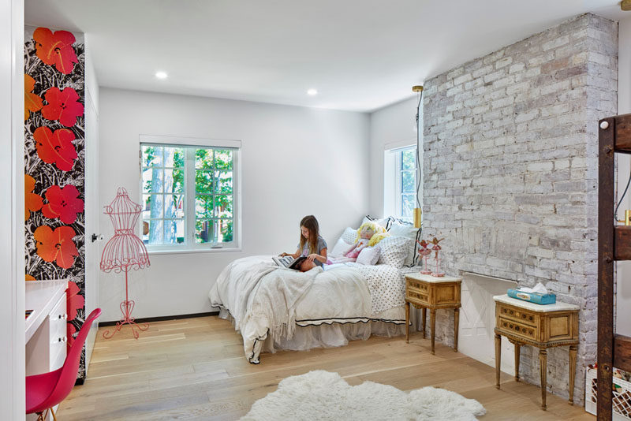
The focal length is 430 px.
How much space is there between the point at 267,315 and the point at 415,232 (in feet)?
6.29

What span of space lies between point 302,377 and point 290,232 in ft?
8.28

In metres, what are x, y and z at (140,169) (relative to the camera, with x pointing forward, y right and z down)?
(4.77, -1.96, -0.45)

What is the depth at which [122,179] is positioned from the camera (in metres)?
4.71

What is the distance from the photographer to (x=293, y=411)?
2.64 m

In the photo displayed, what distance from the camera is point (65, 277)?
3064mm

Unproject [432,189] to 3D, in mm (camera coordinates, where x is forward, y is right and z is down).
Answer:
(4191, 1150, -205)

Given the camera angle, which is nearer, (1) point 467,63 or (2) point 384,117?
(1) point 467,63

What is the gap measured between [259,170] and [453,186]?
8.03 ft

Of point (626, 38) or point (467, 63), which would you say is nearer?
point (626, 38)

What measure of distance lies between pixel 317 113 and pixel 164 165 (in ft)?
6.74

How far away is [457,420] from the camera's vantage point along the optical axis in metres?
2.53

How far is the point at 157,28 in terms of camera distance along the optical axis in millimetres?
3094

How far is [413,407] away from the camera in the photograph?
2.69 metres

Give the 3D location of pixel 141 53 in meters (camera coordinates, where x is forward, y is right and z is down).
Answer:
(3.60, -1.47, -1.33)

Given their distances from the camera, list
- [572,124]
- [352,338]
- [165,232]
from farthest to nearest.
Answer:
[165,232], [352,338], [572,124]

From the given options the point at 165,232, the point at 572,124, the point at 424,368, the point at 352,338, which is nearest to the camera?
the point at 572,124

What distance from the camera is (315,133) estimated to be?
564 cm

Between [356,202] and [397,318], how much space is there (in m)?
2.11

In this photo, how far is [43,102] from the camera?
2.99 meters

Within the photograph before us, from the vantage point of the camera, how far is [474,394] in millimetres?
2938

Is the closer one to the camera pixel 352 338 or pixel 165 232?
pixel 352 338

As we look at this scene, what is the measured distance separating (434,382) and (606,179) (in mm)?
2094
